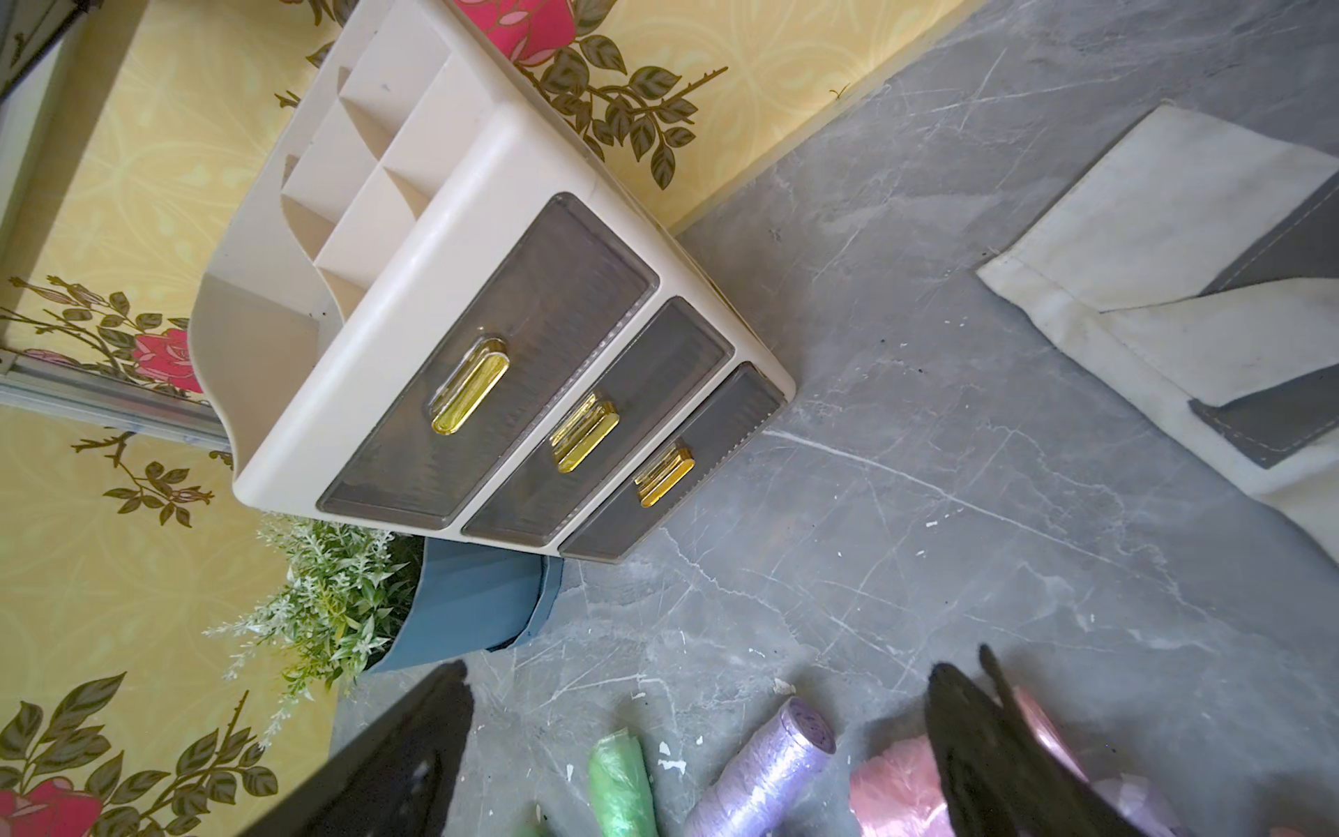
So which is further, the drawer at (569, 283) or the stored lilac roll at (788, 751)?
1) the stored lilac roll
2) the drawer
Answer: 1
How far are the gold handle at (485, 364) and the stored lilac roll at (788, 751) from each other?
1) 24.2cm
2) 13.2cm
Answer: 1
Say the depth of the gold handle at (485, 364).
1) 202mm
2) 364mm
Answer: 1
